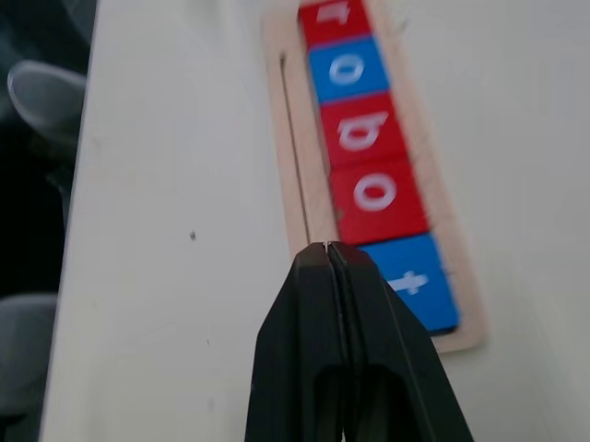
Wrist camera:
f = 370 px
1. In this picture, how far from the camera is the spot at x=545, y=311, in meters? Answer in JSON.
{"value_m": 0.124}
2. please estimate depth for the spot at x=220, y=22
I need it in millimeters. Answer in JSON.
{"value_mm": 192}
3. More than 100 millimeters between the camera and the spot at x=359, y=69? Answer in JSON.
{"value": true}
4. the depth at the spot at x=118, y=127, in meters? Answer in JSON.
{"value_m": 0.180}
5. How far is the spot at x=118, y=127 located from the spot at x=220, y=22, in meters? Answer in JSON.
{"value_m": 0.078}
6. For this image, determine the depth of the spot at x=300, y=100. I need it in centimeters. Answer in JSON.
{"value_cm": 16.4}
